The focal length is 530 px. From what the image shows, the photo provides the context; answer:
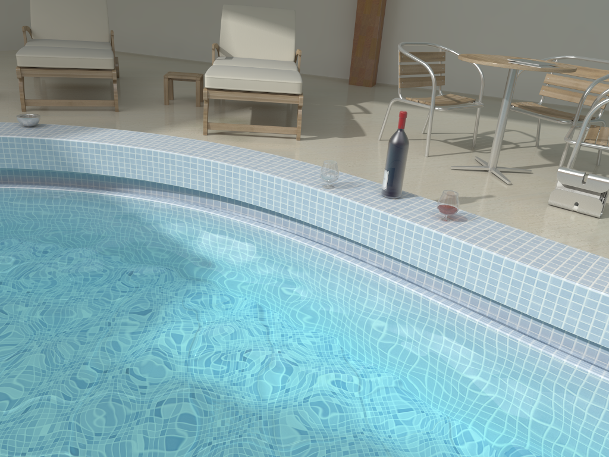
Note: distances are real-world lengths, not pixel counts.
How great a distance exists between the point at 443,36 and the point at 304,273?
196 inches

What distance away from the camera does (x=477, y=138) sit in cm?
447

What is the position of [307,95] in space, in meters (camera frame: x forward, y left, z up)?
(5.78, -0.04, 1.46)

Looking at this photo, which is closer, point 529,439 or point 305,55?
point 529,439

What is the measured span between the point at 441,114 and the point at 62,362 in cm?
445

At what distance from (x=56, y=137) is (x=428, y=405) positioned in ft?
8.88

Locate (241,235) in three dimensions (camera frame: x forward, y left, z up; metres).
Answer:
(2.95, 0.35, -0.04)

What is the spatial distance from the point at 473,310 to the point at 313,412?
1.02 meters

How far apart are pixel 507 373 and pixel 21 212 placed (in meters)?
2.67

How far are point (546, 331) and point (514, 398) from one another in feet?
1.53

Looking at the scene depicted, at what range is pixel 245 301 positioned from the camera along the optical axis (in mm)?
2324

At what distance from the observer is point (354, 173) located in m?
3.30

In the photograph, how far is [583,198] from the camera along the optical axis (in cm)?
289

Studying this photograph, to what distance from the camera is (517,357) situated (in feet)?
6.87

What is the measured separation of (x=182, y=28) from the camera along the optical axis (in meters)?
7.50

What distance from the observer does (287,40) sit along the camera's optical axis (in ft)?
16.4

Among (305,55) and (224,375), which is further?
(305,55)

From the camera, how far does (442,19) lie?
6421 mm

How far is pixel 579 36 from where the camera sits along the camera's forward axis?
19.8ft

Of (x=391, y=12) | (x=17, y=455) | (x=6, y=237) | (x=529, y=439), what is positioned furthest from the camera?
(x=391, y=12)

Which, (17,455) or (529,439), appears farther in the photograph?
(529,439)

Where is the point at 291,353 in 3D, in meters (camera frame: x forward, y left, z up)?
(2.01, 0.05, -0.48)

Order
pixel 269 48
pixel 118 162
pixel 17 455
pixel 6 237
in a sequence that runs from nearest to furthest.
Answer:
pixel 17 455
pixel 6 237
pixel 118 162
pixel 269 48
